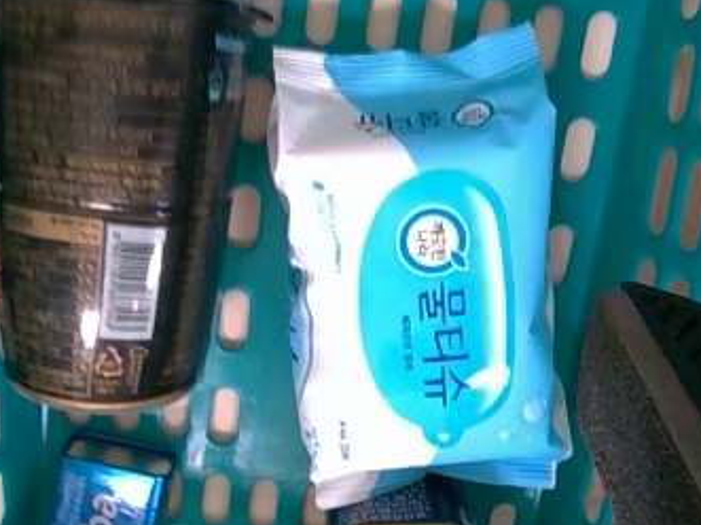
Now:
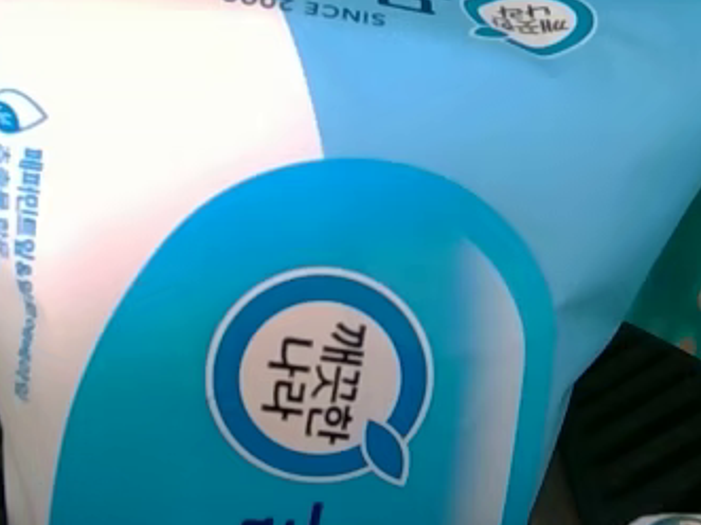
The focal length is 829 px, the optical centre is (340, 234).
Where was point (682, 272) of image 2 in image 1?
[631, 197]
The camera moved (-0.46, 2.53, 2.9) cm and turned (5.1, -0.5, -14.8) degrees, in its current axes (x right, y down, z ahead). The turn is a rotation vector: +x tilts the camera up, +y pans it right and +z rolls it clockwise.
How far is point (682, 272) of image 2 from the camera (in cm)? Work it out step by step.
In image 1: (631, 197)
Lens distortion: small
Without the rotation = (631, 197) rotated by (-5.1, 0.5, 14.8) degrees = (631, 347)
Parallax in y = 347 - 272 = 75 px
Pixels from centre = 347 - 234 = 113 px
Depth = (focal length * move down - pixels from centre * move ahead) / parallax = (829 * 2.53 - 113 * 2.9) / 75 = (2097.37 - 327.7) / 75 = 1769.67 / 75 = 23.6 cm
